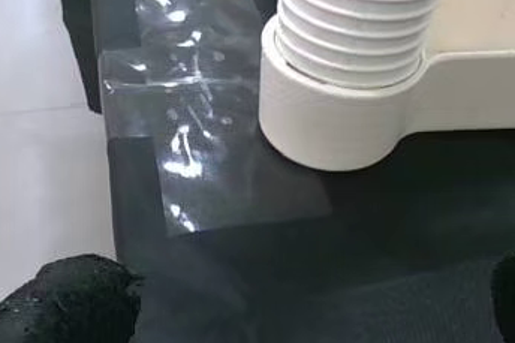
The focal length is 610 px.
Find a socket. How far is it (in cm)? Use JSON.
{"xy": [330, 128], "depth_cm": 21.9}
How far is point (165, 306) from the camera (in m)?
0.197
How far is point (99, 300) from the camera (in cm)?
8.6
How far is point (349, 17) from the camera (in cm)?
18.7
